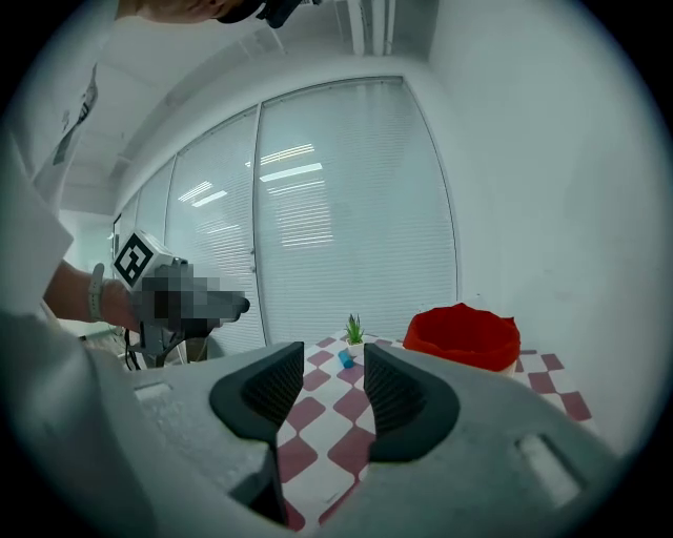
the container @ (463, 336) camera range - 25.9 centimeters
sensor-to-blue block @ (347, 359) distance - 43.3 centimeters
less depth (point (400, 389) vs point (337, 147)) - point (400, 389)
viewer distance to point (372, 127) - 73.0 centimeters
